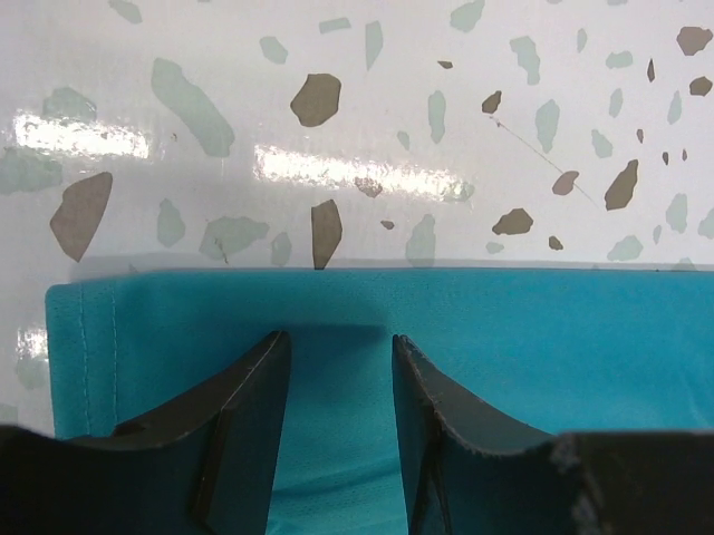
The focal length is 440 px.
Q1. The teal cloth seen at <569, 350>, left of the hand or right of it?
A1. Right!

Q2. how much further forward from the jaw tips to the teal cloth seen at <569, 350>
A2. Around 22 millimetres forward.

